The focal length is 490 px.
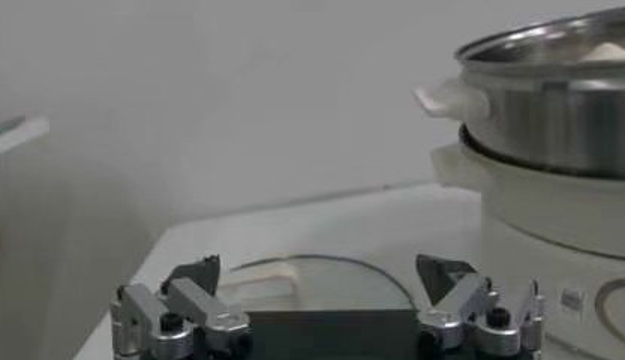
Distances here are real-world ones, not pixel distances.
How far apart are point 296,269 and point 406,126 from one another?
0.919 ft

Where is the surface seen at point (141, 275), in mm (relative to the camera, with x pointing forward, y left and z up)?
(630, 219, -121)

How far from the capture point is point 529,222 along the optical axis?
1.206ft

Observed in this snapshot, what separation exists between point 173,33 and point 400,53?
0.327 m

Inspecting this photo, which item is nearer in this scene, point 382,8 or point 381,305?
point 381,305

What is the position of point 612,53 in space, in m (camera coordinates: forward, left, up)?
(0.434, -0.264, 0.112)

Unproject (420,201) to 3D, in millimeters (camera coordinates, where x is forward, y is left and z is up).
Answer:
(687, -147, -29)

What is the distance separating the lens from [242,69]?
0.704 meters

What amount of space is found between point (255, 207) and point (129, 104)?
248 millimetres

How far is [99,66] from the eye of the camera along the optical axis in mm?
712

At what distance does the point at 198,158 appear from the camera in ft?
2.467

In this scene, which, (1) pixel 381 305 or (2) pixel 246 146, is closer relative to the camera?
(1) pixel 381 305

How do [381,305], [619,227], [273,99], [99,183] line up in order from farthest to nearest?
[99,183], [273,99], [381,305], [619,227]

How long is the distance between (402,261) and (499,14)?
36.7 centimetres

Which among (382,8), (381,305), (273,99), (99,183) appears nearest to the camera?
(381,305)

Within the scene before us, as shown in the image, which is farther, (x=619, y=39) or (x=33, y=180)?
(x=33, y=180)

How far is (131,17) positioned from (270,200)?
0.340 meters

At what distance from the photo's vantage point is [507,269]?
404 millimetres

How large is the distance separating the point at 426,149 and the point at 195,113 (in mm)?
347

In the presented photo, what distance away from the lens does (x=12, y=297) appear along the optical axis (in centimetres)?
85.2

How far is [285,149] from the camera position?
29.16 inches

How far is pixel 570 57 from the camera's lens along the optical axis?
20.02 inches

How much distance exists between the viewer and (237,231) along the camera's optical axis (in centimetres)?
70.1
